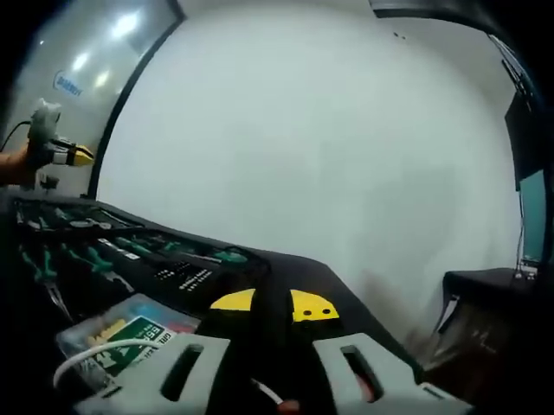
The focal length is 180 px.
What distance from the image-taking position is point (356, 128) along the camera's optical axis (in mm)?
616

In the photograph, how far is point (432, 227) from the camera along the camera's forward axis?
575mm

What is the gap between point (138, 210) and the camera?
2.171ft

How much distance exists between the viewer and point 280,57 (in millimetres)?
650

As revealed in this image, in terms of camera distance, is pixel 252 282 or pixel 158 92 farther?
pixel 158 92

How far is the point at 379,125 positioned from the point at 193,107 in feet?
2.619

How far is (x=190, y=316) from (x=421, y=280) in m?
0.880

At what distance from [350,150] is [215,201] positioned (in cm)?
52.8

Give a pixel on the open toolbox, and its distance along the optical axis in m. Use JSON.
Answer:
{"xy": [131, 258], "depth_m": 0.186}

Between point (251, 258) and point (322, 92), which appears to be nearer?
point (251, 258)

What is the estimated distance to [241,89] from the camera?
65.3 centimetres

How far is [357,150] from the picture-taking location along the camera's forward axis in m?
0.613

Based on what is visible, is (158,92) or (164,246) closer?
(164,246)

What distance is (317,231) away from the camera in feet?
2.012

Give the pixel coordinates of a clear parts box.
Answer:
(131,334)

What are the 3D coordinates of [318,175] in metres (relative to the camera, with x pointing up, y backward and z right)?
(0.108, -0.620, 0.149)

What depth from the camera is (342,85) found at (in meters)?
0.626

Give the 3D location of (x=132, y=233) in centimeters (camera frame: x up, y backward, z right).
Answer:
(-5.7, -29.7, -30.0)

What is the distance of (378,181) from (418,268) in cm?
42.7
